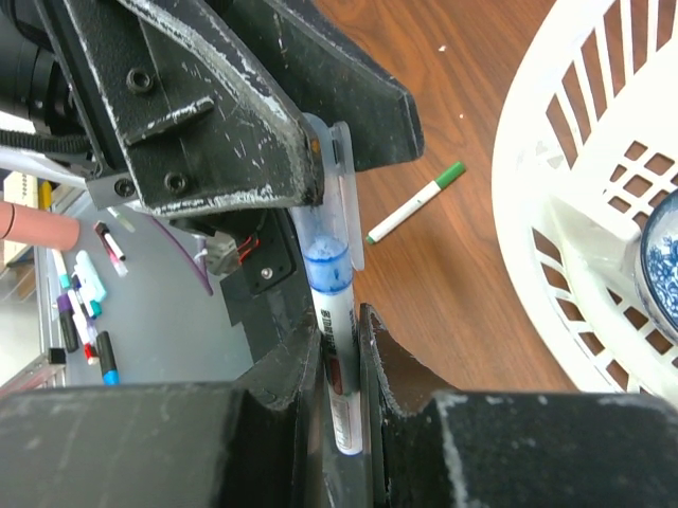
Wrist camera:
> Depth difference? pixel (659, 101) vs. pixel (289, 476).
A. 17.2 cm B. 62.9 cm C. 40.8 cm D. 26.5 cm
D
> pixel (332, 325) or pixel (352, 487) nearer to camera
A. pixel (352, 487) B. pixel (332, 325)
B
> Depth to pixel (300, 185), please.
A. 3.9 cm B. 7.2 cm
B
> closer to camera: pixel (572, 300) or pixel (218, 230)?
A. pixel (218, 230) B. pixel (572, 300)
B
